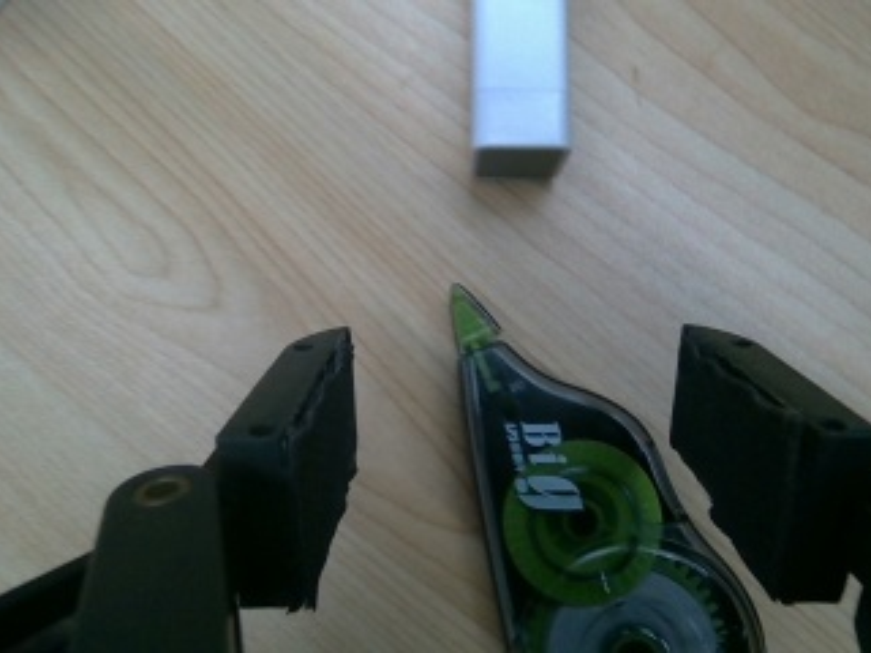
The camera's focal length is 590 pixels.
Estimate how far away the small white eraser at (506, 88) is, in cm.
11.4
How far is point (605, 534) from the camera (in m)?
0.113
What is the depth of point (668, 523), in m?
0.113
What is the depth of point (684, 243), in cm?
13.4
